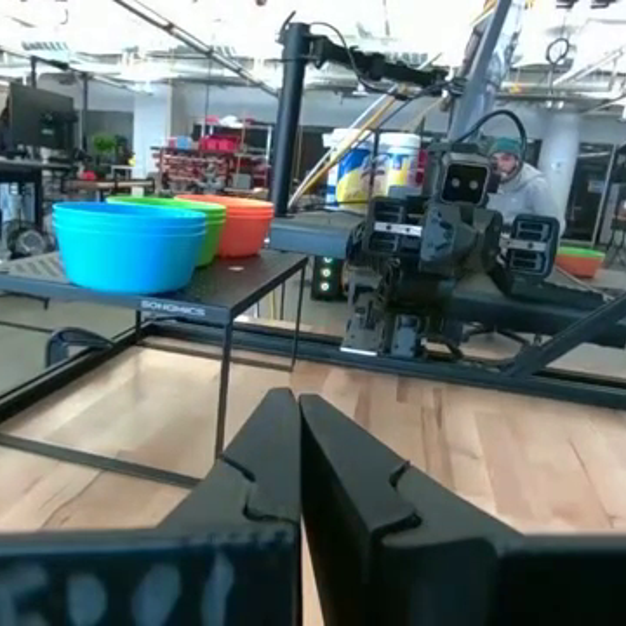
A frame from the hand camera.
To push the blue bowl @ 120,261 off the farther of the photo's left and right edges, which side of it do I poke, left or right?
left
If the wrist turned the camera away from the blue bowl @ 120,261, would it be turning right or left?
right
